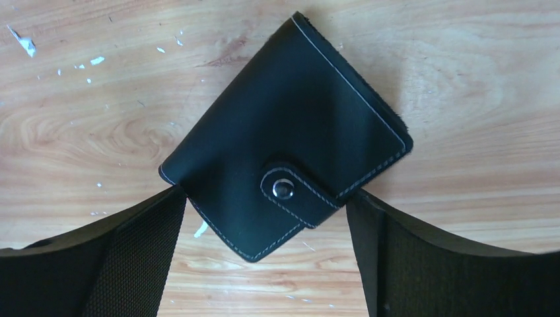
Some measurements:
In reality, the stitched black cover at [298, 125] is 2.8 inches wide.
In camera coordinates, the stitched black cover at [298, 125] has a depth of 4.6 inches.
